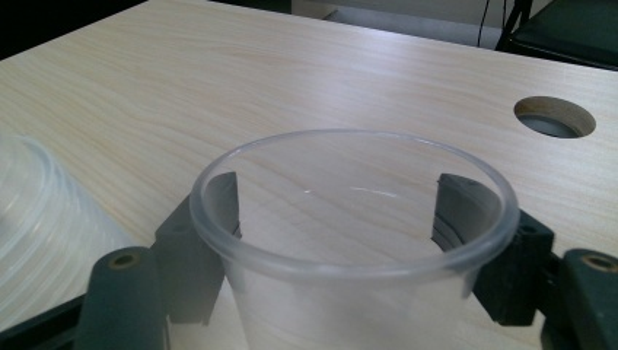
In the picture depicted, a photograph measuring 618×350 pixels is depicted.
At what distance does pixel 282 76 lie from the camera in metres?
0.295

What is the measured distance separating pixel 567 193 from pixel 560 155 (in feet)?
0.108

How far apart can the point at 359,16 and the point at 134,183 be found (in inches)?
66.41

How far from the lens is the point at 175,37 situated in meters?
0.382

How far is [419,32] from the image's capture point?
4.853ft

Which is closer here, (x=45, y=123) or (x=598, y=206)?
(x=598, y=206)

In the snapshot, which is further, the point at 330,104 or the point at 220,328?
the point at 330,104

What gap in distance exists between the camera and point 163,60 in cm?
34.1

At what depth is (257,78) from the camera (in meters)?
0.298

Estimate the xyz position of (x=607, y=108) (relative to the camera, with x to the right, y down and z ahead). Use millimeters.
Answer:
(215, -48, 227)

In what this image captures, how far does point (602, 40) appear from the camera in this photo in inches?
27.72

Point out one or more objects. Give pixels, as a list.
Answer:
- single clear cup (350, 219)

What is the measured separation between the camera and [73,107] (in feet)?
0.952

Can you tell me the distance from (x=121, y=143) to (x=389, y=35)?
0.913 ft

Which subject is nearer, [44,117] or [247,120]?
[247,120]

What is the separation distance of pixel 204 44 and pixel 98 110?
13.8 cm

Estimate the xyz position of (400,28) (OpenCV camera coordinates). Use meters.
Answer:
(0.444, -0.709, 1.531)

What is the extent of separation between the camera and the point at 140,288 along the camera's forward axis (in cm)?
5.7
